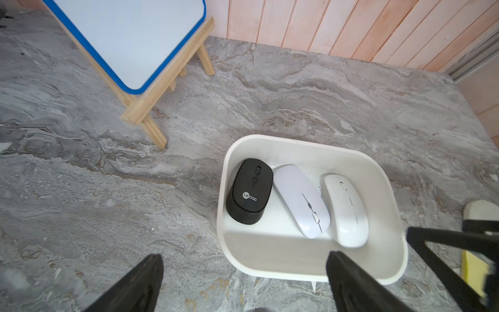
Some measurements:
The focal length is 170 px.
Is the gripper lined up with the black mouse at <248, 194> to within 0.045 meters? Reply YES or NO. NO
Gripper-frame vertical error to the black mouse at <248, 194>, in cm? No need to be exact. The up/down move of the end effector in its own frame that lines it up with the black mouse at <248, 194> is 6 centimeters down.
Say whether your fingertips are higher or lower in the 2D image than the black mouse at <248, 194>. In the 2D image, the fingertips appear lower than the black mouse at <248, 194>.
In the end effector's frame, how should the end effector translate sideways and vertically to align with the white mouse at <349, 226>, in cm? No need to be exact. Move the gripper 15 centimeters to the right and 11 centimeters down.
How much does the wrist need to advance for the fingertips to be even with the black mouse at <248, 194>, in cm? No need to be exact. 14 centimeters in the pointing direction.
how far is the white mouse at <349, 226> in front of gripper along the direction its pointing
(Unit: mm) Something like 121 millimeters.
